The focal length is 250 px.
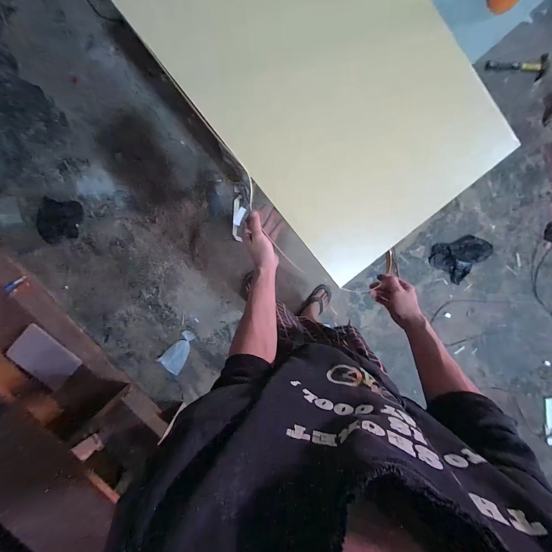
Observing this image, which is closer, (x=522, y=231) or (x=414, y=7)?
(x=414, y=7)

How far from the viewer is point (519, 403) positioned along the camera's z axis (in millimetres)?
1504

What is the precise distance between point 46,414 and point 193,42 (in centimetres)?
152.7

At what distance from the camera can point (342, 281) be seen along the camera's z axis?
585 millimetres

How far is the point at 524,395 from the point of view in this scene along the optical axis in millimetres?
1491

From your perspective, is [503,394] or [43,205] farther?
[503,394]

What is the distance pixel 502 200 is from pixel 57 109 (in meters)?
2.372

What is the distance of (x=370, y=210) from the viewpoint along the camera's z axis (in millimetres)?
625

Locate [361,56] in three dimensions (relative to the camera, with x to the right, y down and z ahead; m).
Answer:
(0.179, -0.458, 0.518)

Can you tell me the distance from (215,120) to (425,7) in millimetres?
450

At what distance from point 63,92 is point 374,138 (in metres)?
1.507

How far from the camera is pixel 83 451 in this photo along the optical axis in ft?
4.441

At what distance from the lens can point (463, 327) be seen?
1468mm

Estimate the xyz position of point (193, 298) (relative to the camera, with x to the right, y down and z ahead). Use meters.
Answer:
(-0.475, 0.127, 1.423)

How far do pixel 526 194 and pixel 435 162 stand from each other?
4.485 feet

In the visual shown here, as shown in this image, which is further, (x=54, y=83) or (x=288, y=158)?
(x=54, y=83)

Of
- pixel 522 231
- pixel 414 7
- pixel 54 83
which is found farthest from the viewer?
pixel 522 231

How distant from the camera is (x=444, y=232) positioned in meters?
1.364

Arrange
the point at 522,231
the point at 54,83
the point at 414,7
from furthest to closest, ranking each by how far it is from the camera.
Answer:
1. the point at 522,231
2. the point at 54,83
3. the point at 414,7

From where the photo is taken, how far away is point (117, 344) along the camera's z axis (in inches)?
57.38

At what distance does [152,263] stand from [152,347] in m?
0.501

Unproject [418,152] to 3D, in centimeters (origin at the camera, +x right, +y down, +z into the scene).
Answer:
(32.5, -28.0, 56.6)

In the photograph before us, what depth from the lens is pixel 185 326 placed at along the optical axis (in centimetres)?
144.8
